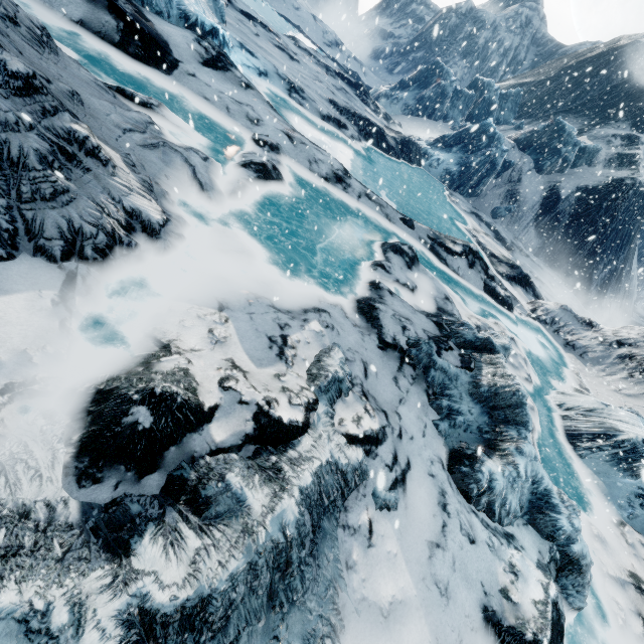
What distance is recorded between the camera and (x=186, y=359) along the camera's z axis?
362 cm

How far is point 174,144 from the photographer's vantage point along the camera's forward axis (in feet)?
22.0

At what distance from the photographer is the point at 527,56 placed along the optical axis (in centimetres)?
7381

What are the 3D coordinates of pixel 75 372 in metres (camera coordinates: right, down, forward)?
(-2.55, 0.53, 3.34)

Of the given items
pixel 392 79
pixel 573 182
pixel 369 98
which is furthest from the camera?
pixel 392 79

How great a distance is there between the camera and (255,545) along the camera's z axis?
2627 mm

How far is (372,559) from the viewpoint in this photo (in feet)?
11.7

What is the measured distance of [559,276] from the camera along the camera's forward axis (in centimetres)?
3166

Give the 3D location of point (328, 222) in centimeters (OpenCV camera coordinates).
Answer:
(19, -295, 959)

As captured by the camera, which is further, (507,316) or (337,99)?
(337,99)

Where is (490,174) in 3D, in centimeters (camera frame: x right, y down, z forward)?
(1614, -1411, 3083)

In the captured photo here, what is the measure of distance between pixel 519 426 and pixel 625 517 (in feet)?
16.5

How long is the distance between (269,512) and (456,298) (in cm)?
1001

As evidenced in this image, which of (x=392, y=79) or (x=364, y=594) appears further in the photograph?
(x=392, y=79)

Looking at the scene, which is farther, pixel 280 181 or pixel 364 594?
pixel 280 181

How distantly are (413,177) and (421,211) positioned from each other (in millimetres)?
7768

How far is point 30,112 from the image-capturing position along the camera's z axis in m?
3.88

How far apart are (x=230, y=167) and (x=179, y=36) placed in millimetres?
6094

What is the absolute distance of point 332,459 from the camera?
3.72 m

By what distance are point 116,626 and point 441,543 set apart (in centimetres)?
374

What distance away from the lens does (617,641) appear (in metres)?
5.22

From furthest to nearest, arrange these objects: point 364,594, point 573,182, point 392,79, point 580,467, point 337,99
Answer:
point 392,79 → point 573,182 → point 337,99 → point 580,467 → point 364,594

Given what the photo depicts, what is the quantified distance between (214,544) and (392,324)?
5.03 metres
